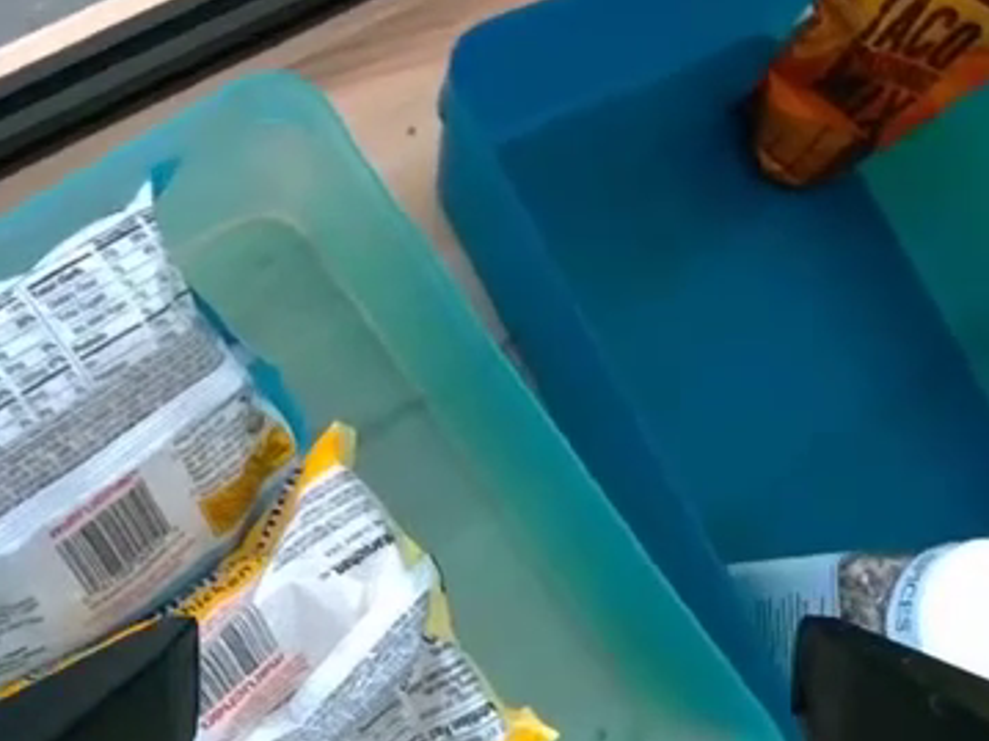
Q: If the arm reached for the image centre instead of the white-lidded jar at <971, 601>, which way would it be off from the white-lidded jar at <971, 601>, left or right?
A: left
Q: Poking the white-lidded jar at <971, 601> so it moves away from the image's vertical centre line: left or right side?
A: left
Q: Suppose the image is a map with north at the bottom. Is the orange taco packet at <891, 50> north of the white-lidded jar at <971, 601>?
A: no
